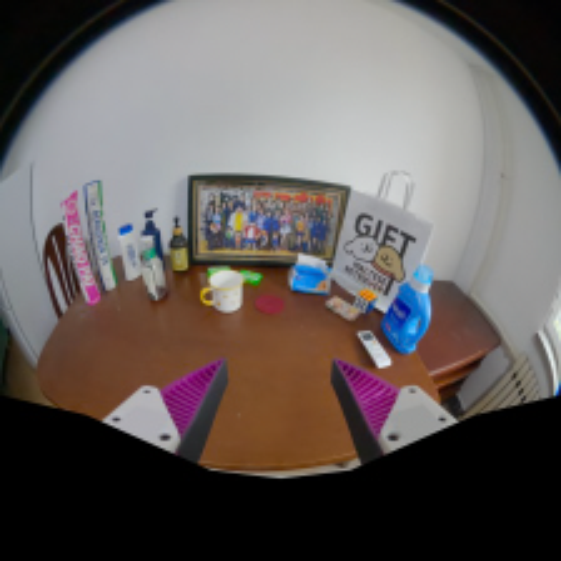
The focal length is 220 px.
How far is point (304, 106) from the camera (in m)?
0.629
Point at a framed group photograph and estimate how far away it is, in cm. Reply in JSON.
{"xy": [231, 219], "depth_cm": 76.4}
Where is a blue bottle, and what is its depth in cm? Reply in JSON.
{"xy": [406, 319], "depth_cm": 50.4}
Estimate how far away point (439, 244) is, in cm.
103.2
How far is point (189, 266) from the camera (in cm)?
76.8
